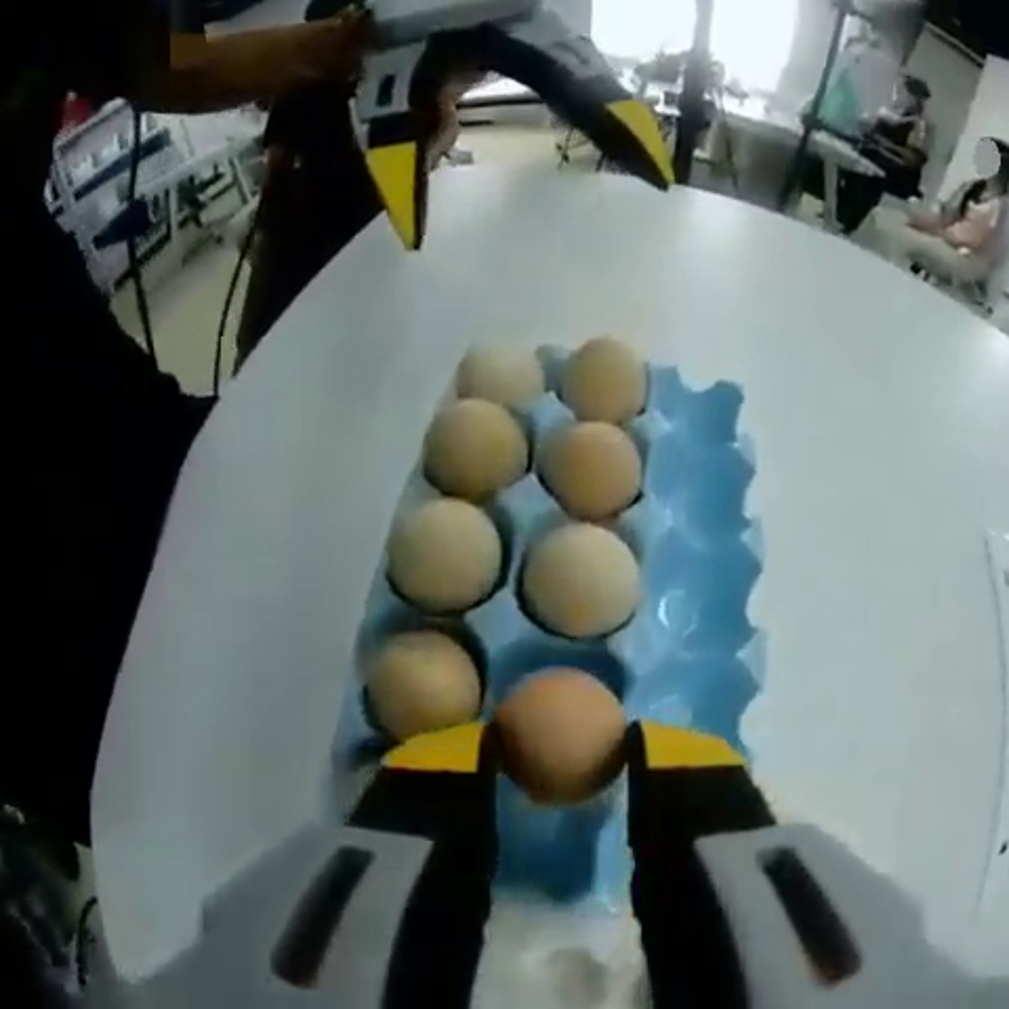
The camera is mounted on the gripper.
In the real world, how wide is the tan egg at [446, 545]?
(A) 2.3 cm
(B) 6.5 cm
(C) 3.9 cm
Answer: C
